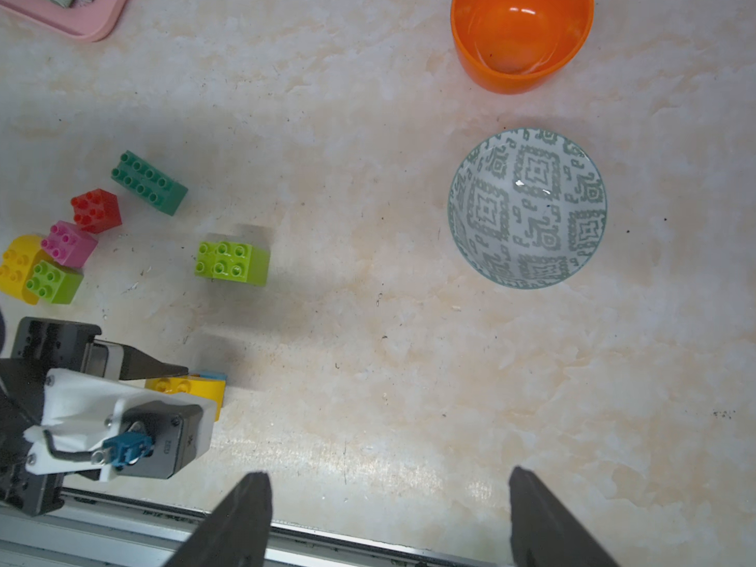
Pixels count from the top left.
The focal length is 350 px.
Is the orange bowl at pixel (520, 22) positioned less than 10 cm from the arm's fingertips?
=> no
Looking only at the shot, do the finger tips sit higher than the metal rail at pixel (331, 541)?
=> yes
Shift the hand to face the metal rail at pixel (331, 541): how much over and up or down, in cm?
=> 5.6 cm to the left; 24.7 cm down
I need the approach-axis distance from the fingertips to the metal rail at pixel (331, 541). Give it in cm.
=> 12.0 cm
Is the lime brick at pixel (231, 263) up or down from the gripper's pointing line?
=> down
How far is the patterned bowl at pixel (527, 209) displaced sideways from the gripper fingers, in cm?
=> 11.4 cm to the right
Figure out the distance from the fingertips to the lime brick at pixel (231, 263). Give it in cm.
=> 26.4 cm
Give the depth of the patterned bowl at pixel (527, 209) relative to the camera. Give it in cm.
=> 29.8 cm
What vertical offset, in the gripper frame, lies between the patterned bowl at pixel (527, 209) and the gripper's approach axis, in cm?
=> 0.6 cm up
